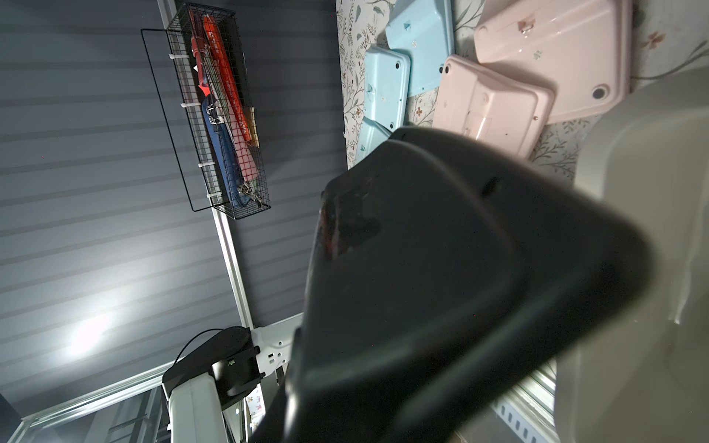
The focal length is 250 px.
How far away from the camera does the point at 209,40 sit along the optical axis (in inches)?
17.91

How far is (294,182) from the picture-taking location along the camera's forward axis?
0.733 m

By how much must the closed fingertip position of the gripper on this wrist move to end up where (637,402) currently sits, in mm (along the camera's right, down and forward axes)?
(198, 66, 73)

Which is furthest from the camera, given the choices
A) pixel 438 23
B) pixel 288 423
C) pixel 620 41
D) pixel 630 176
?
pixel 438 23

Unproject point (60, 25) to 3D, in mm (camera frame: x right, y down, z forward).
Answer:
(-539, -339, 470)

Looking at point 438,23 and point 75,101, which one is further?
point 75,101

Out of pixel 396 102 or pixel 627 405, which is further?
pixel 396 102

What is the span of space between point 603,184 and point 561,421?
0.149 metres

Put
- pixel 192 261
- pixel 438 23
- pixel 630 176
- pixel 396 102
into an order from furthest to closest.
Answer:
pixel 192 261
pixel 396 102
pixel 438 23
pixel 630 176

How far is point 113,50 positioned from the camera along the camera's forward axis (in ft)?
1.669

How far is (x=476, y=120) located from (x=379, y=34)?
12.08 inches

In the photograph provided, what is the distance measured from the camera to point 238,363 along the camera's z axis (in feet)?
1.265

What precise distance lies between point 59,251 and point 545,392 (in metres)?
0.956

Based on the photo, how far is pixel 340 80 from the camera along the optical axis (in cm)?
69.5

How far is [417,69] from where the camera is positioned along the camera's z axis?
0.386m

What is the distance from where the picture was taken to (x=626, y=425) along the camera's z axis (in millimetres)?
160

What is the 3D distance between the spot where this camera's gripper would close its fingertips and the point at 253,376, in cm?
38.8

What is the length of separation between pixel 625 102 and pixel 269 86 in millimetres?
669

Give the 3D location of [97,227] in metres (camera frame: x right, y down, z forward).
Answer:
(-0.578, 0.023, 0.582)

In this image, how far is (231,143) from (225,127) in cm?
3.5

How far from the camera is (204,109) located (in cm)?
49.3

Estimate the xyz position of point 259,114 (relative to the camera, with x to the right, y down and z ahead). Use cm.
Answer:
(-22.0, -24.7, 64.6)

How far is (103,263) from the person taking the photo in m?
0.608

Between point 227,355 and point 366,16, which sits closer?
point 227,355

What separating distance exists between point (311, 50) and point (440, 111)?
1.464ft

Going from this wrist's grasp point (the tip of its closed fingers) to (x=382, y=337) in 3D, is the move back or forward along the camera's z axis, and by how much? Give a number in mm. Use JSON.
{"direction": "back", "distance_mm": 34}

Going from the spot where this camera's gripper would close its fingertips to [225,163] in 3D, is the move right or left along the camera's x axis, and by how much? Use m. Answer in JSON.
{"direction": "left", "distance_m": 0.245}
